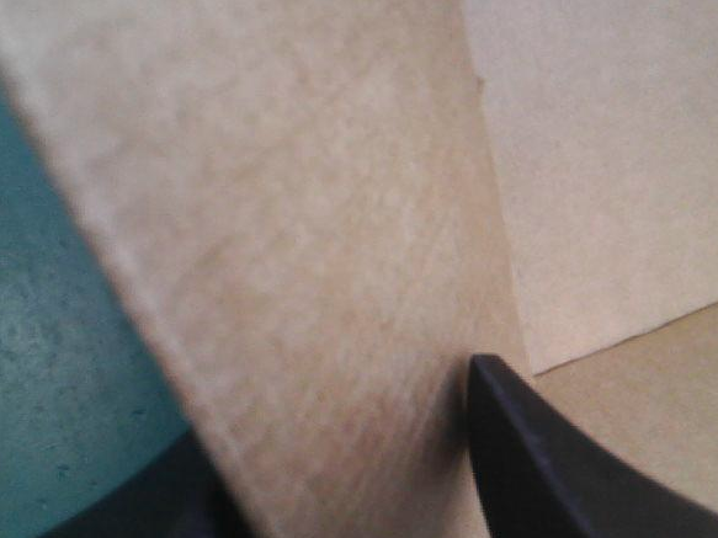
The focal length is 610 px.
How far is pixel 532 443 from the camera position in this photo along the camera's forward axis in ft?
0.28

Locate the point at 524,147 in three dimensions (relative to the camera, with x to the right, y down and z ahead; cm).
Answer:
(5.4, -4.0, 19.6)

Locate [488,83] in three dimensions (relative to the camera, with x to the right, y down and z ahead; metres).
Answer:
(0.041, -0.059, 0.189)

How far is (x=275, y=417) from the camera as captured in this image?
0.08 m

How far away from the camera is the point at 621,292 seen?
0.22 metres

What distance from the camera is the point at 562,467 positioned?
0.08m

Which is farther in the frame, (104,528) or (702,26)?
(702,26)

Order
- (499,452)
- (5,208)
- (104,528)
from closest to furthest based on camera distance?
(104,528), (499,452), (5,208)

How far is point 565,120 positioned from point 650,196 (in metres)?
0.04

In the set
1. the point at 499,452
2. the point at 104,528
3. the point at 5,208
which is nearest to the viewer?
the point at 104,528

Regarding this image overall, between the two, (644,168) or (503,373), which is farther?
(644,168)

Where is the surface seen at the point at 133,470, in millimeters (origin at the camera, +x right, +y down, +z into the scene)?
(-75, 67, 209)

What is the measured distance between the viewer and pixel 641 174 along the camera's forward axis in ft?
0.67

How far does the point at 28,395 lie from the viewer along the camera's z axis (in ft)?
0.65

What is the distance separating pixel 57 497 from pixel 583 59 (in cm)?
22.3

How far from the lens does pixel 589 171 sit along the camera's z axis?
0.661 feet

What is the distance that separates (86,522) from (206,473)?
15mm

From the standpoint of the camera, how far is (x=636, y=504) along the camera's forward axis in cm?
7.0

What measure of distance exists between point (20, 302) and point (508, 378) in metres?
0.15

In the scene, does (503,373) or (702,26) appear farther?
(702,26)

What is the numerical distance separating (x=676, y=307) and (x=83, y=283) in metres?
0.20

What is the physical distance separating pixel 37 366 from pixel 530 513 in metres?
0.17

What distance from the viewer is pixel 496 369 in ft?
0.36
